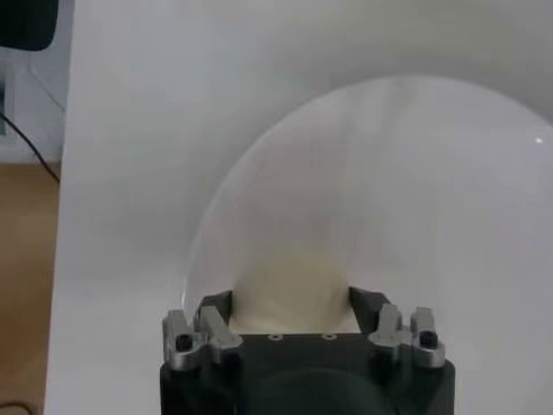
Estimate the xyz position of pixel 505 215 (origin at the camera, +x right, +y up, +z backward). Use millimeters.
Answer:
(166, -6, -268)

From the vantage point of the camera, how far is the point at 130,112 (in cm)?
25.2

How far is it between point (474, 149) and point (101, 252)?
267 millimetres

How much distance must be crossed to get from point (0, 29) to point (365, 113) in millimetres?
783

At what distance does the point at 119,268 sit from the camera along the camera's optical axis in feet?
0.837

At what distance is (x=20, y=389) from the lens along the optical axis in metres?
0.963

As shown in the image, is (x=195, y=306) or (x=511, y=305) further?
(x=511, y=305)

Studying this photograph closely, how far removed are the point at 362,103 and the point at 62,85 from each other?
71.6cm

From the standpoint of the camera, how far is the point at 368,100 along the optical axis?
0.776 ft

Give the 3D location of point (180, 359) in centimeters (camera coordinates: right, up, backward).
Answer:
(-3.7, -5.9, -14.2)

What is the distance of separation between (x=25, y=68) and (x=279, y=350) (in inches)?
32.37

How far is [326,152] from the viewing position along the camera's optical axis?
0.245 metres

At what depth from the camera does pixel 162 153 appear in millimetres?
254

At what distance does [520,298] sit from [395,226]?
0.112 m

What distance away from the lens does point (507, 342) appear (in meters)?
0.276

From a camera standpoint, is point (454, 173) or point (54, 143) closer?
point (454, 173)

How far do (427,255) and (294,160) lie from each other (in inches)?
4.76

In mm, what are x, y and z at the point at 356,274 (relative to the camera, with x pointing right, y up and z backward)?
(57, -48, -265)

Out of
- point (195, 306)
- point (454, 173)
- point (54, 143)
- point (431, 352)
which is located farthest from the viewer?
point (54, 143)

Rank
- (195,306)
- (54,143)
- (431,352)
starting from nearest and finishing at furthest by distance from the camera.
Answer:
(431,352), (195,306), (54,143)

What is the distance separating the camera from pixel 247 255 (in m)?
0.247

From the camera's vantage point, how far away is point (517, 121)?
24.8 cm
